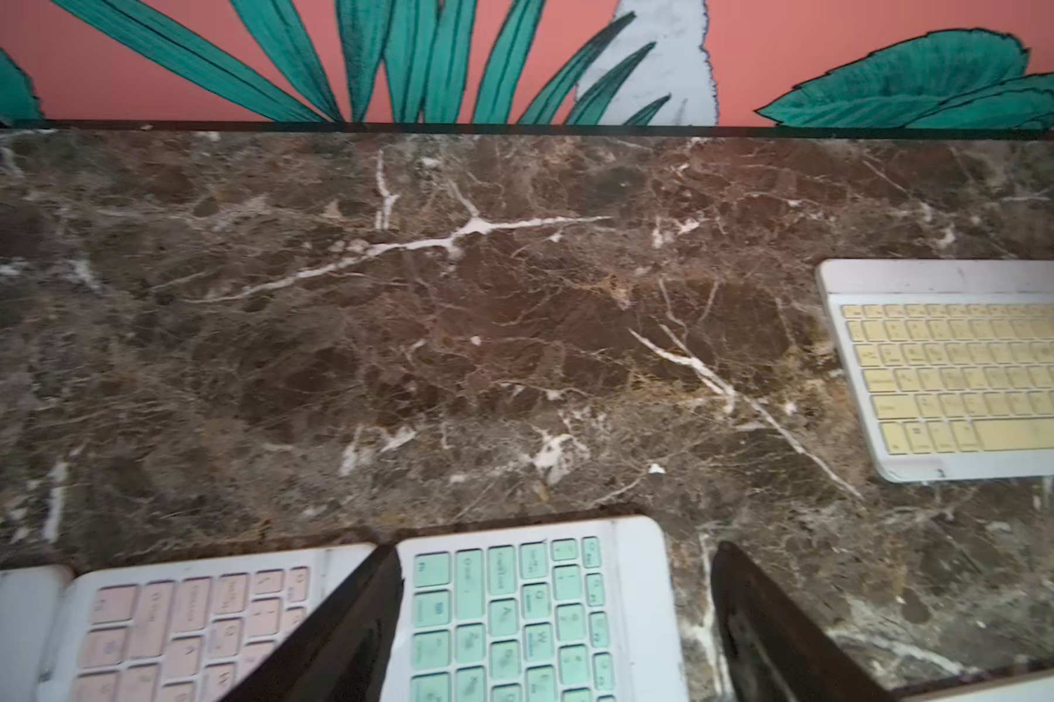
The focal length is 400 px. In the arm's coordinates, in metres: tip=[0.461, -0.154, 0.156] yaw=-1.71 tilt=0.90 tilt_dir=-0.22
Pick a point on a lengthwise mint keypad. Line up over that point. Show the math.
Lengthwise mint keypad: pixel (513, 639)
Going straight down, the gripper lands at: (528, 547)
Gap right in the image ≈ -0.007 m
Gap up in the image ≈ -0.039 m
Image right, in the arm's axes = (cos(yaw), sin(yaw)) = (cos(-1.71), sin(-1.71)) = (-0.139, -0.990)
Image up, in the arm's axes = (-sin(yaw), cos(yaw)) = (0.990, -0.139)
Move = gap right × image right + gap up × image up = -0.007 × (-0.139, -0.990) + (-0.039) × (0.990, -0.139) = (-0.038, 0.012) m
New position = tip + move = (0.461, -0.154) + (-0.038, 0.012) = (0.423, -0.142) m
Length of the move = √((-0.038)² + 0.012²) = 0.040 m
Lined up before the move (within 0.02 m)? 0.040 ≥ 0.02, so no
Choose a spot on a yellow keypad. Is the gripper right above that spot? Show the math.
Yellow keypad: pixel (981, 376)
Going straight down, the gripper lands at: (528, 547)
Gap right in the image ≈ 0.314 m
Gap up in the image ≈ 0.100 m
Image right, in the arm's axes = (cos(yaw), sin(yaw)) = (cos(-1.71), sin(-1.71)) = (-0.139, -0.990)
Image up, in the arm's axes = (-sin(yaw), cos(yaw)) = (0.990, -0.139)
Move = gap right × image right + gap up × image up = 0.314 × (-0.139, -0.990) + 0.100 × (0.990, -0.139) = (0.055, -0.325) m
New position = tip + move = (0.461, -0.154) + (0.055, -0.325) = (0.516, -0.479) m
Length of the move = √(0.055² + (-0.325)²) = 0.330 m
Lined up (within 0.02 m)? 0.330 ≥ 0.02, so no
